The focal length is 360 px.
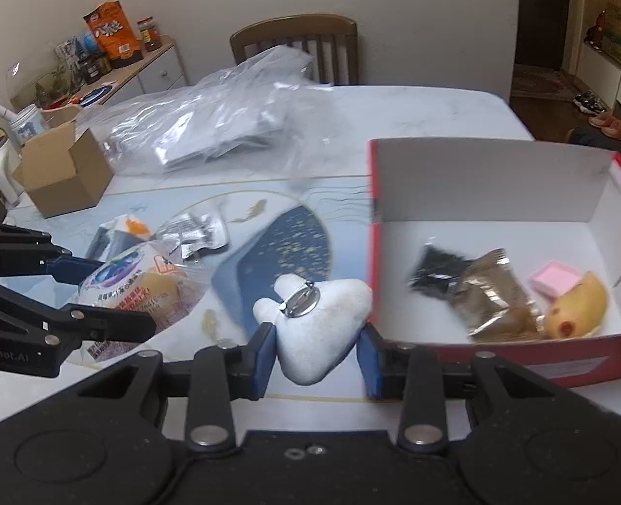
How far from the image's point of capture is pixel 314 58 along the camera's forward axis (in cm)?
118.5

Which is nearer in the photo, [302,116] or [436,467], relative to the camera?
[436,467]

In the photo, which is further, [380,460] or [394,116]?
[394,116]

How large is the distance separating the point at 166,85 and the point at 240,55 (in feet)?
0.95

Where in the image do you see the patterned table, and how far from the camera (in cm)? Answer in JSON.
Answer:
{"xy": [423, 118], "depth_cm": 55.0}

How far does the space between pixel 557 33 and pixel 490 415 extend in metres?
3.30

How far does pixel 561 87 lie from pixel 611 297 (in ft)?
8.99

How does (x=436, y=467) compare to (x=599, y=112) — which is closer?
(x=436, y=467)

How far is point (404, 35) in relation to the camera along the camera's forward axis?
1088 mm

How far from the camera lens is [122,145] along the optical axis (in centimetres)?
54.1

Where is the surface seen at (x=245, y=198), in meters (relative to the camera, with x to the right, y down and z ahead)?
(-0.086, -0.071, 0.471)

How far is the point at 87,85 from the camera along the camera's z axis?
1008 millimetres

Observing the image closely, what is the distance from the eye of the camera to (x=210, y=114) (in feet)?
1.59

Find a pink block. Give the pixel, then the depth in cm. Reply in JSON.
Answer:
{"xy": [555, 279], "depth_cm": 29.5}

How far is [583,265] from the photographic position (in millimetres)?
319

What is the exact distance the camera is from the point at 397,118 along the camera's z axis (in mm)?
556

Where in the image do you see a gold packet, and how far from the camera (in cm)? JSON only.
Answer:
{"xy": [496, 298], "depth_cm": 26.5}

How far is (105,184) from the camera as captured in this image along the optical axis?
55.3 centimetres

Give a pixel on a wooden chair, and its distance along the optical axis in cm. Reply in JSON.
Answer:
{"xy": [297, 40], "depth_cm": 114.8}

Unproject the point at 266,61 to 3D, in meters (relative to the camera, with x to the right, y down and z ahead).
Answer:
(-0.061, -0.263, 0.451)

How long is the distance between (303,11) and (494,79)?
0.76 meters

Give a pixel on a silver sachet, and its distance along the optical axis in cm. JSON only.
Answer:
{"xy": [194, 232], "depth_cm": 41.7}

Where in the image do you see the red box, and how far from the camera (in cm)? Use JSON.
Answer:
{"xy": [618, 352], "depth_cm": 18.0}
